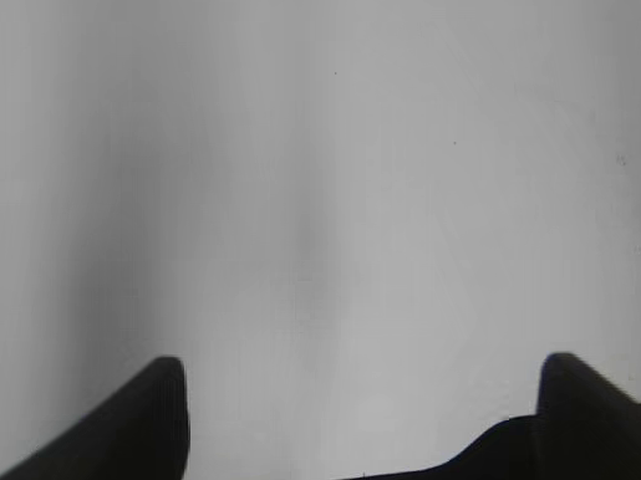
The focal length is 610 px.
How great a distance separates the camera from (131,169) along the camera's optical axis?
35.8cm

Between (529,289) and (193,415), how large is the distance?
0.203 m

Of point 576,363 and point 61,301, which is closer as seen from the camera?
point 576,363

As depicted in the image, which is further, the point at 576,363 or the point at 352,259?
the point at 352,259

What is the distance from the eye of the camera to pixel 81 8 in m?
0.366

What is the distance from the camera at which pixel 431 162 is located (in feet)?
1.179

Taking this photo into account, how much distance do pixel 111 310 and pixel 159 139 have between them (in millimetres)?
100

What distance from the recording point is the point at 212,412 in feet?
1.138

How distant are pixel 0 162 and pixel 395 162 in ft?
0.738

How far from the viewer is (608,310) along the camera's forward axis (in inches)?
13.86

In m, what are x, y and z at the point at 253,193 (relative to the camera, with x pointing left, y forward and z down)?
(0.039, 0.357, -0.027)

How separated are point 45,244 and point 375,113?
0.202 meters

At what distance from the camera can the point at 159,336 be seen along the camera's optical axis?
13.78 inches

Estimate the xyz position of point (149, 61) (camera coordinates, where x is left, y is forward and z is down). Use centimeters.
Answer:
(10.0, 36.3, -10.5)

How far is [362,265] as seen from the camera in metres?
0.354

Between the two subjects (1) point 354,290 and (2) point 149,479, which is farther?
(1) point 354,290

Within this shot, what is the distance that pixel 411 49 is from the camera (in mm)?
365

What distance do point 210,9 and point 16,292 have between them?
0.196 m

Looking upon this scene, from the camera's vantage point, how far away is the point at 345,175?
0.358m

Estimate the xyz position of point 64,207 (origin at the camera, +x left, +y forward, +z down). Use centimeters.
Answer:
(14.5, 35.6, -1.9)

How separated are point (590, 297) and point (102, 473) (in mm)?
326
